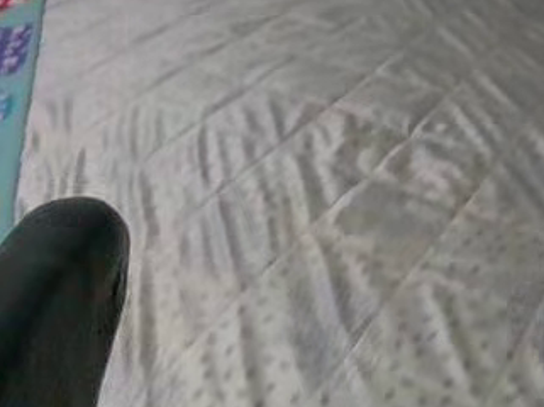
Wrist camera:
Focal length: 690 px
distance from camera to the point at [117, 250] - 10.0 cm.
distance from camera to the point at [131, 55] - 85.2 cm.
distance from camera to the point at [233, 285] - 54.2 cm.
distance from camera to the point at [73, 16] - 94.7 cm.
distance from camera to the point at [133, 314] - 52.0 cm.
